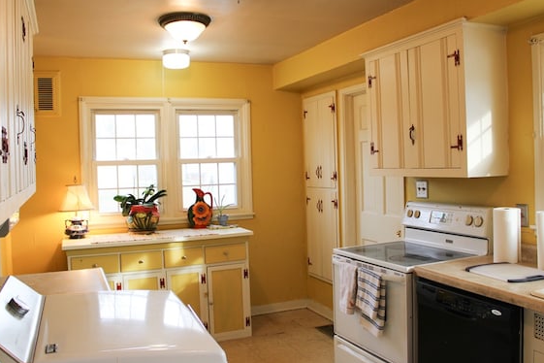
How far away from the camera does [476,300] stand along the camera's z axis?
2222 millimetres

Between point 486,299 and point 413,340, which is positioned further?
point 413,340

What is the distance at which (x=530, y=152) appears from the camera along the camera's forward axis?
105 inches

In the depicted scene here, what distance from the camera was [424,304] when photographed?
252 centimetres

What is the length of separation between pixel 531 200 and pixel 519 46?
2.82 feet

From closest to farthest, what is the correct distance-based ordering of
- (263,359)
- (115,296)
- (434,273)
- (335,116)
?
(115,296)
(434,273)
(263,359)
(335,116)

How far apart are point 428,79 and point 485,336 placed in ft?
4.80

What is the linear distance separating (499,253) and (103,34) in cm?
300

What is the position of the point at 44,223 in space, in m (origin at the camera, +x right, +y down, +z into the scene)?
(-1.93, 0.36, 4.11)

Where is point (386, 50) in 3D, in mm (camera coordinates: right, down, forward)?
(749, -854, 3170)

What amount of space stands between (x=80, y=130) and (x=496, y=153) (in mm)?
3306

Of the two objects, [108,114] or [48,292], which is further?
[108,114]

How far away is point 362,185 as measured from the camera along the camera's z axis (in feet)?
13.8

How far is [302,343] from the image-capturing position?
13.3 ft

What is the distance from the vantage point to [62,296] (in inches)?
79.7

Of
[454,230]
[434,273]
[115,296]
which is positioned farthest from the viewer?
[454,230]

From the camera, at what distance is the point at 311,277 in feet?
16.3

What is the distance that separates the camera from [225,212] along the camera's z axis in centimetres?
475

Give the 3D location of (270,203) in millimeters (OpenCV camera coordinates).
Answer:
(-20, 220, 4905)

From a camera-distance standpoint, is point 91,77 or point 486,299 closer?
point 486,299

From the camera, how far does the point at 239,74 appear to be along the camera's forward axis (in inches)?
188

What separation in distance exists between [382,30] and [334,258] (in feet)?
5.15

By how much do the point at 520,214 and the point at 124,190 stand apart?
128 inches
